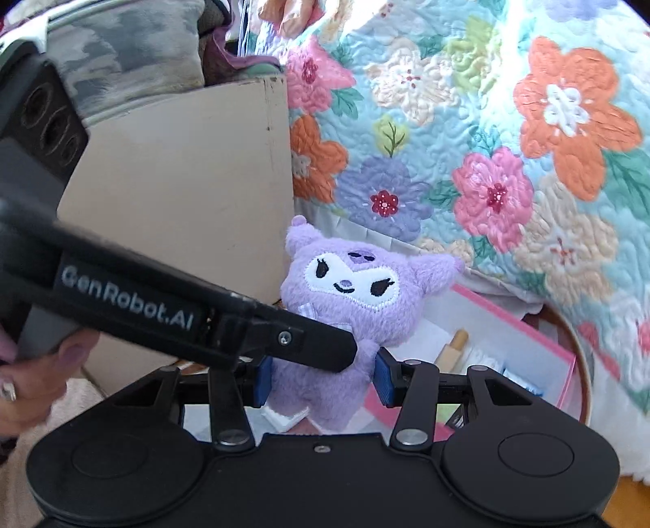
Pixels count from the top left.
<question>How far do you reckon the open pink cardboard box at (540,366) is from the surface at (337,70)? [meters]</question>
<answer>0.550</answer>
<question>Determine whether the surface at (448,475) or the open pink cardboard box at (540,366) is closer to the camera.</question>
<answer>surface at (448,475)</answer>
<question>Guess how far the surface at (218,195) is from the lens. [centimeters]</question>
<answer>37.8</answer>
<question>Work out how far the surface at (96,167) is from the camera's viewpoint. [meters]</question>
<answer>0.245</answer>
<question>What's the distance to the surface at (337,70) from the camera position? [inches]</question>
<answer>15.9</answer>
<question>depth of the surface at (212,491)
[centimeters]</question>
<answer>4.0</answer>
